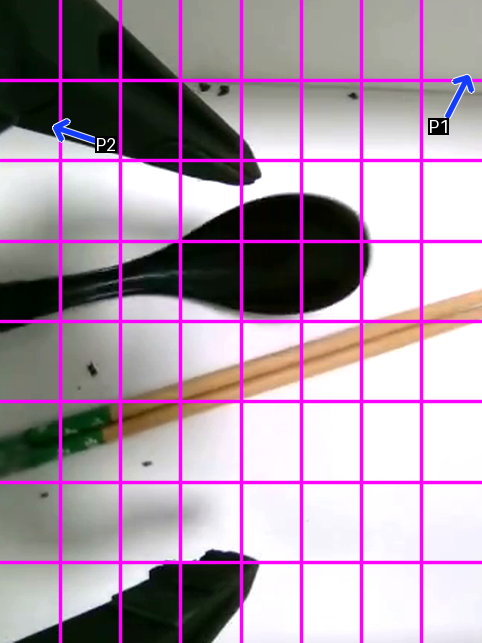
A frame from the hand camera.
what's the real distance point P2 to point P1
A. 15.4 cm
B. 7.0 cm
A.
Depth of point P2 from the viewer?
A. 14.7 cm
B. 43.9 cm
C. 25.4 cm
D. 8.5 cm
D.
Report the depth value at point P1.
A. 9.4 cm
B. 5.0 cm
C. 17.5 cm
C.
